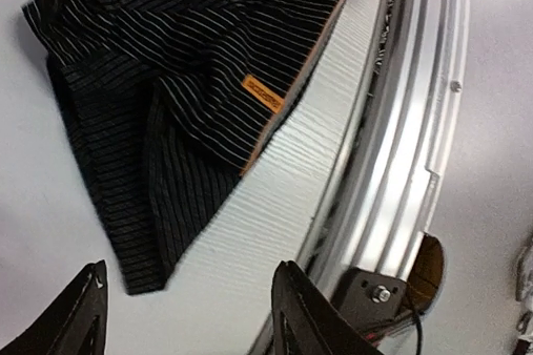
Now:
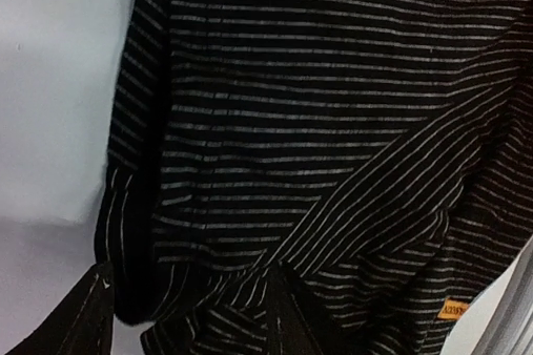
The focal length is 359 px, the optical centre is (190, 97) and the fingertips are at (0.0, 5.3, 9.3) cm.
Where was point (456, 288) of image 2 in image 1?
[258, 70]
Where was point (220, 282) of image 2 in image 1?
out of view
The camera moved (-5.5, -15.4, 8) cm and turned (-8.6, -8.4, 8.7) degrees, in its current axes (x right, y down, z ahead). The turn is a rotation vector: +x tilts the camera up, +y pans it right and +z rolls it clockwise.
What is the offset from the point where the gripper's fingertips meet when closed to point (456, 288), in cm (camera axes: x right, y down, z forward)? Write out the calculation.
In image 1: (258, 70)
Lens distortion: too large to triangulate
Estimated depth ~ 12.1 cm
Right of the camera ~ 12.7 cm
Down from the camera ~ 9.1 cm
Offset = (right, down, depth) - fingertips = (12.7, 9.1, 12.1) - (0.0, 5.3, 9.3) = (12.7, 3.8, 2.8) cm
Between the fingers? no
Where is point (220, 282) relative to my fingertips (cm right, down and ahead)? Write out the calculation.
In image 1: out of view, so can't triangulate
Estimated depth ~ 11.1 cm
Right of the camera ~ 1.0 cm
Down from the camera ~ 6.3 cm
Offset = (right, down, depth) - fingertips = (1.0, 6.3, 11.1) - (0.0, 5.3, 9.3) = (1.0, 1.0, 1.8) cm
Between the fingers? maybe
